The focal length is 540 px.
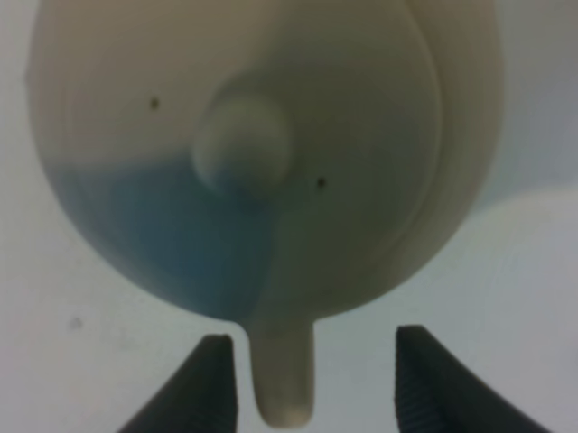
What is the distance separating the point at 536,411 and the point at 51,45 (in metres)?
0.177

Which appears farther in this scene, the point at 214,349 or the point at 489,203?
the point at 489,203

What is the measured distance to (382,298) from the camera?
0.531 ft

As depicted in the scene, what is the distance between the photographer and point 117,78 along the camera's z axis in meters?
0.139

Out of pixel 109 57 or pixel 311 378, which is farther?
pixel 311 378

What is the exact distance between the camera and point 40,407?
0.180 metres

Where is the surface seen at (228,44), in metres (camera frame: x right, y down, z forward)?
(-0.014, -0.043, 0.135)

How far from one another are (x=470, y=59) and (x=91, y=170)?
102mm

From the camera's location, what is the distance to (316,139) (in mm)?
142

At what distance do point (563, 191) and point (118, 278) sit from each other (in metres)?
0.128

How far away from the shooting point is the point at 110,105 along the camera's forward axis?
0.141 metres

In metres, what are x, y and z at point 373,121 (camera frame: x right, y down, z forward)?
(0.022, -0.026, 0.141)

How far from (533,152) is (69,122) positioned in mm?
122

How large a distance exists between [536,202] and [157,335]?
11.7 cm

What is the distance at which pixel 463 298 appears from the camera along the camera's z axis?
0.161 m

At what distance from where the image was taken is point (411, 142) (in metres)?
0.144

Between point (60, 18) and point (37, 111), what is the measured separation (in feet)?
0.082

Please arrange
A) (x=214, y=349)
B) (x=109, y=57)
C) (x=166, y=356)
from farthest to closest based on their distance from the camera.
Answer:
1. (x=166, y=356)
2. (x=109, y=57)
3. (x=214, y=349)

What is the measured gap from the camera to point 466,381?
0.298 feet

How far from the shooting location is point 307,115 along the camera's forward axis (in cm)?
14.0

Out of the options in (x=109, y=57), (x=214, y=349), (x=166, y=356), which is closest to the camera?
(x=214, y=349)

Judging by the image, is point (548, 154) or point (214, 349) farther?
point (548, 154)

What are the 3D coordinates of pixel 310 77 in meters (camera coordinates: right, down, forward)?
(0.006, -0.036, 0.137)
